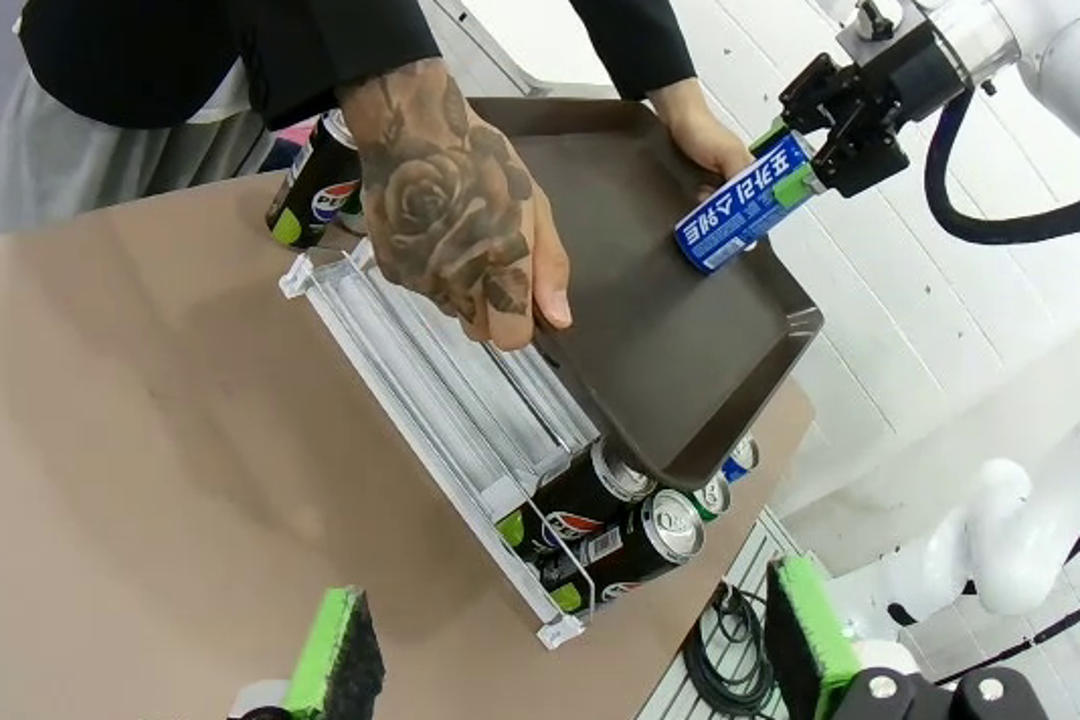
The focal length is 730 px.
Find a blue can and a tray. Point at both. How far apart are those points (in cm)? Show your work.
Blue can: at (775, 185), depth: about 54.9 cm
Tray: at (676, 354), depth: about 53.6 cm
Difference in the image plane: about 15.6 cm
Depth difference = 54.9 - 53.6 = 1.3 cm
Total distance = sqrt(difference in the image plane^2 + depth difference^2) = sqrt(15.6^2 + 1.3^2) = 15.7 cm
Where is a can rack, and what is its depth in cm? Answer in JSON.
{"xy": [486, 417], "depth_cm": 64.9}
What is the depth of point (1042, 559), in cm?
76.6
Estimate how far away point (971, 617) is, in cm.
201.2
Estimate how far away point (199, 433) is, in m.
0.465
